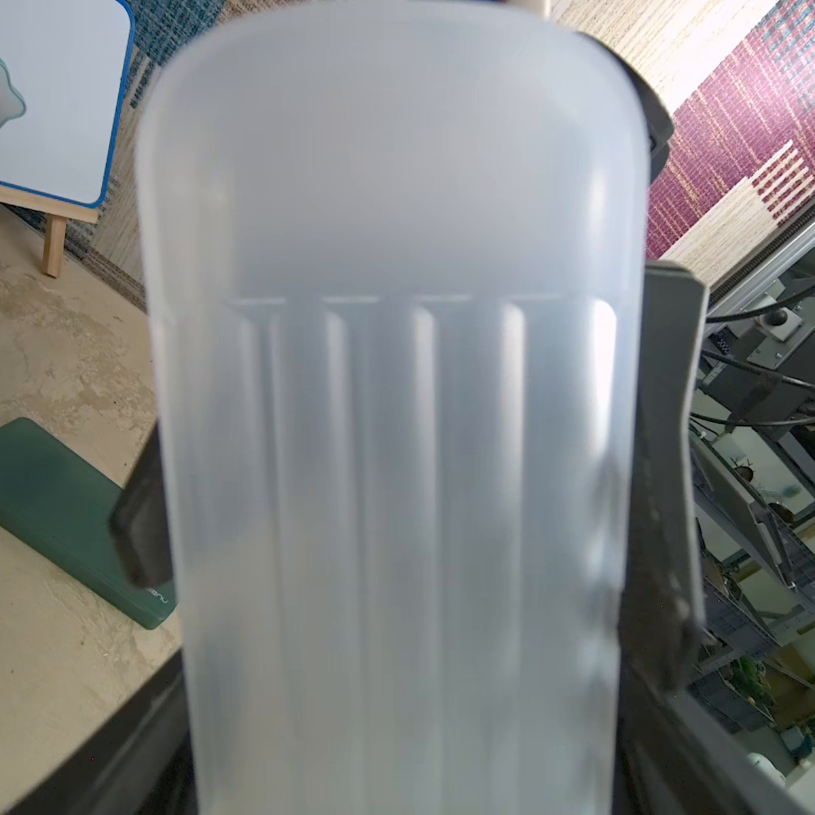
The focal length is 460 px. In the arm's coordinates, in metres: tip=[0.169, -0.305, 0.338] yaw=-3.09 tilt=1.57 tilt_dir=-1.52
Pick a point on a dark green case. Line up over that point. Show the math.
Dark green case: pixel (13, 473)
Going straight down, the gripper lands: below the picture
Gap right in the picture ≈ -0.166 m
Gap up in the picture ≈ 0.233 m
Picture right, in the arm's axes = (cos(yaw), sin(yaw)) = (cos(-3.09), sin(-3.09)) = (-0.999, -0.052)
Picture up, in the arm's axes = (-sin(yaw), cos(yaw)) = (0.052, -0.999)
Move = gap right · picture right + gap up · picture up = -0.166 · (-0.999, -0.052) + 0.233 · (0.052, -0.999) = (0.178, -0.224) m
Goal = tip + move = (0.169, -0.305) + (0.178, -0.224) = (0.347, -0.529) m
Length of the move = √(0.178² + (-0.224)²) = 0.286 m
Lined up before moving (within 0.02 m)? 0.286 ≥ 0.02, so no
